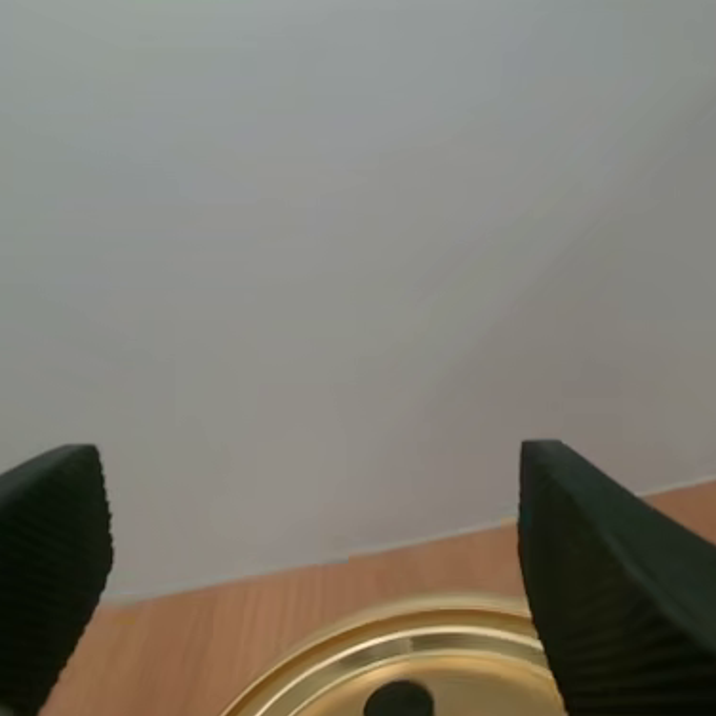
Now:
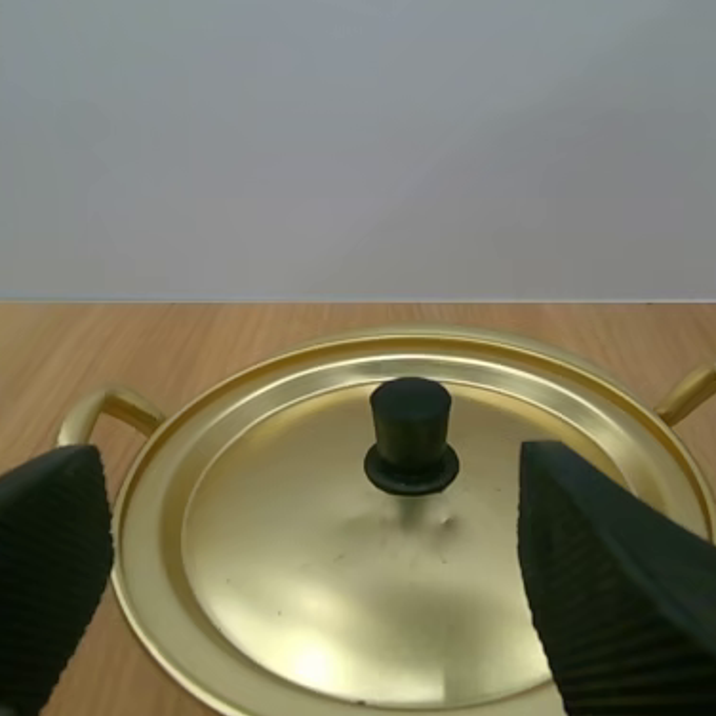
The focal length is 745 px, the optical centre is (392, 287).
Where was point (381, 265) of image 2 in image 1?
[362, 521]
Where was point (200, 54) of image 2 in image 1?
[165, 373]
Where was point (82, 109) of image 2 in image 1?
[64, 440]
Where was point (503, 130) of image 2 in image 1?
[444, 381]
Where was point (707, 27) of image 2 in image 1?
[594, 264]
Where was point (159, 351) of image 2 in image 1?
[165, 657]
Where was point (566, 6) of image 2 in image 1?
[471, 272]
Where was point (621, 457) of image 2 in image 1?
hidden
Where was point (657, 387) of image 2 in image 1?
hidden
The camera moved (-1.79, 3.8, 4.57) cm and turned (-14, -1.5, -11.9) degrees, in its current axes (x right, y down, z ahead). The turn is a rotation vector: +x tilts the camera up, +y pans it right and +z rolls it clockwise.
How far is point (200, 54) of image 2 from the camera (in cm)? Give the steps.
In image 1: (165, 373)
Lens distortion: small
Without the rotation = (165, 373) rotated by (14, 1.5, 11.9) degrees = (190, 144)
Parallax in y = 144 - 54 = 90 px
Pixels from centre = 144 - 287 = -143 px
Depth = (focal length · move down - pixels from centre · move ahead) / parallax = (745 · 3.8 - (-143) · 4.57) / 90 = (2831 - (-653.51)) / 90 = 3484.51 / 90 = 38.7 cm
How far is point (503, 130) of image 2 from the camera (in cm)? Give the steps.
In image 1: (444, 381)
Lens distortion: small
Without the rotation = (444, 381) rotated by (14, 1.5, 11.9) degrees = (462, 210)
Parallax in y = 210 - 130 = 80 px
Pixels from centre = 210 - 287 = -77 px
Depth = (focal length · move down - pixels from centre · move ahead) / parallax = (745 · 3.8 - (-77) · 4.57) / 80 = (2831 - (-351.89)) / 80 = 3182.89 / 80 = 39.8 cm
